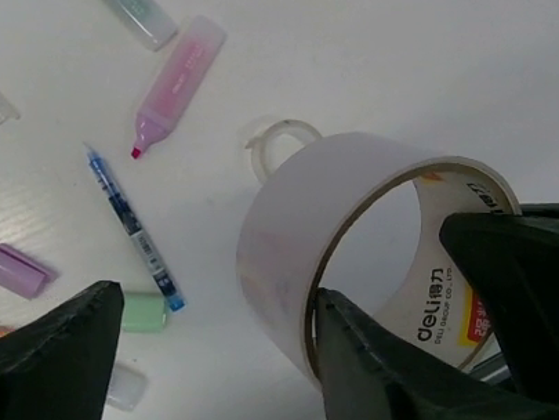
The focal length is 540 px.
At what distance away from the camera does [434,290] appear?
0.676 feet

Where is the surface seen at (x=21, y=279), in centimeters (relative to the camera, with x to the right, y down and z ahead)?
(-15.3, 4.1, 30.7)

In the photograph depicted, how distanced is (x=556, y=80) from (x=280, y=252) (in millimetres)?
397

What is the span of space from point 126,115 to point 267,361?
7.55 inches

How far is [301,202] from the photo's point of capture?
16.7 cm

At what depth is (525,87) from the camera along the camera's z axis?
457 millimetres

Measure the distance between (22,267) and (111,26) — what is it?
0.534 ft

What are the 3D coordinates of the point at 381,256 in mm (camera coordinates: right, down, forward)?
(75, 35, 408)

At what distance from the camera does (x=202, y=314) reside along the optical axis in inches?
14.19

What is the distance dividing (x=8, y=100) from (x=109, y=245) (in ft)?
0.36

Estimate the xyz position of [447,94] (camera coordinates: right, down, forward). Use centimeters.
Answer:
(12.8, -8.8, 43.2)

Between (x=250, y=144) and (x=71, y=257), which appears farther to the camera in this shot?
(x=250, y=144)

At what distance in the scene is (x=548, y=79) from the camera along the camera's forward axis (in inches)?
18.33

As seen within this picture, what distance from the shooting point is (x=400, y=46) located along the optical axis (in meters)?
0.42

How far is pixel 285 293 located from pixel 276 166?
0.23 metres

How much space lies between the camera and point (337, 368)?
0.11 metres

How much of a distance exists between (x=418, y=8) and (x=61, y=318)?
1.287 feet

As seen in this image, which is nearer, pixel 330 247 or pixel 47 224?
pixel 330 247

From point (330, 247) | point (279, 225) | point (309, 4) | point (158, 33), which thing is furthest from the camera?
point (309, 4)

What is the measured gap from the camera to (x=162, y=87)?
0.35 meters

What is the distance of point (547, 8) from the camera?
46.7cm

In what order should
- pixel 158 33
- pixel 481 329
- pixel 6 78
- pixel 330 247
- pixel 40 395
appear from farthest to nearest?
pixel 158 33 > pixel 6 78 > pixel 481 329 > pixel 330 247 > pixel 40 395

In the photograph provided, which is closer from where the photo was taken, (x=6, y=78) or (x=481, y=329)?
(x=481, y=329)
